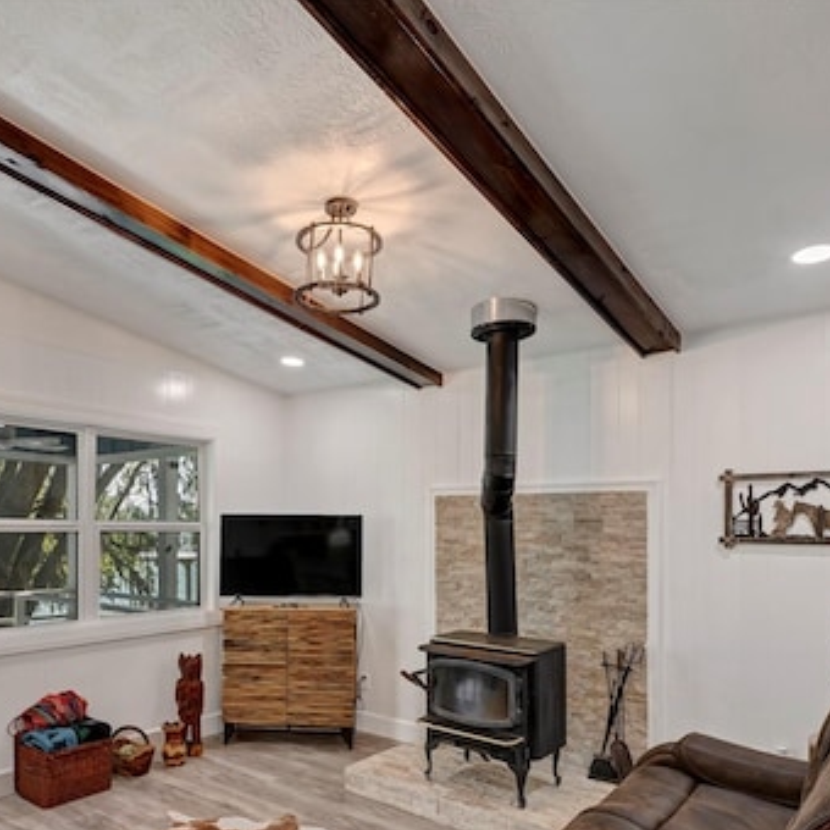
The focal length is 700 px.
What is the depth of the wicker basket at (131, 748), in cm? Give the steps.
Opposite edges: (133, 725), (133, 777)
True size ≈ 29.5 cm
Apparent size = 777 - 725 = 52 px
Depth = focal length × true size / apparent size = 700 × 29.5 / 52 = 397.1 cm
